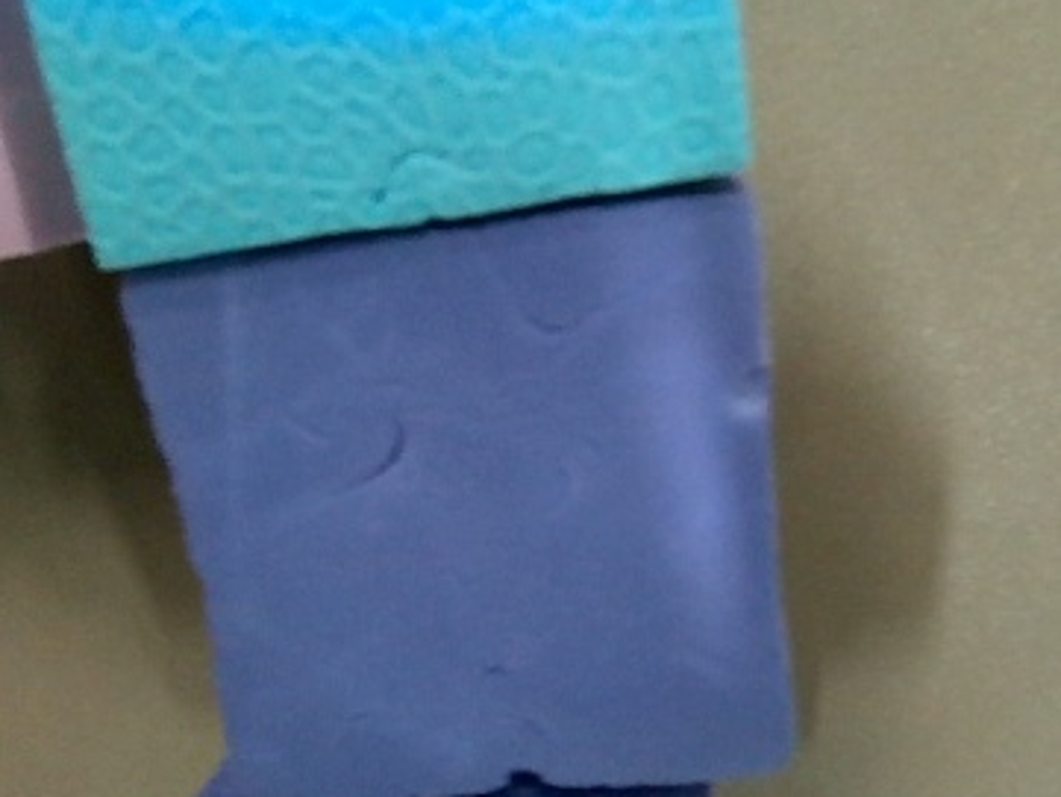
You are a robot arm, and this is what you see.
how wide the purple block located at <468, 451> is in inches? 2.3 in
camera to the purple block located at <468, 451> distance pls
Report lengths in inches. 4.3 in
